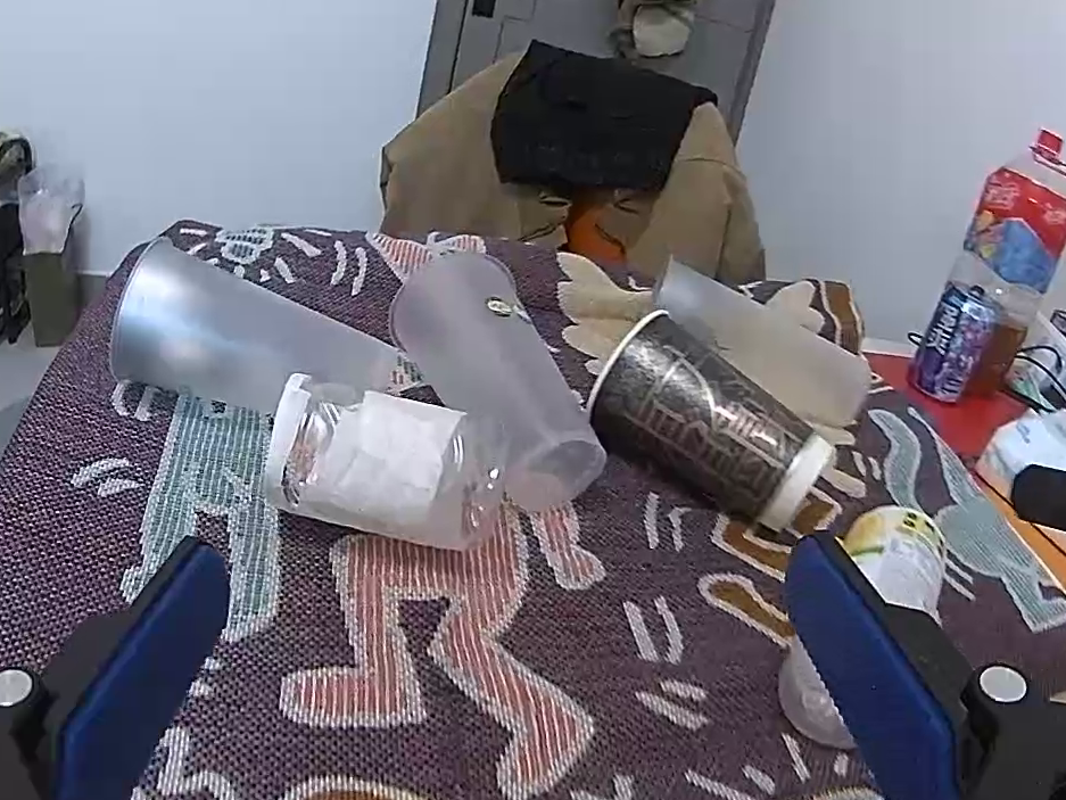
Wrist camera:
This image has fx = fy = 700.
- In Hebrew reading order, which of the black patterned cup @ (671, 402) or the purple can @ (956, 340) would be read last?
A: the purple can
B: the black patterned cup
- B
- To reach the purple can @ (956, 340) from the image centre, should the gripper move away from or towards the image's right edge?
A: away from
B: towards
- B
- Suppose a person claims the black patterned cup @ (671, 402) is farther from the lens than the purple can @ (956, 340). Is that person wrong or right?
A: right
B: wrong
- B
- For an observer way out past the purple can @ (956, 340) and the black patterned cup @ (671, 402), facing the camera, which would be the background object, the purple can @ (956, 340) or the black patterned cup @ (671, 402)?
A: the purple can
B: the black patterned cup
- B
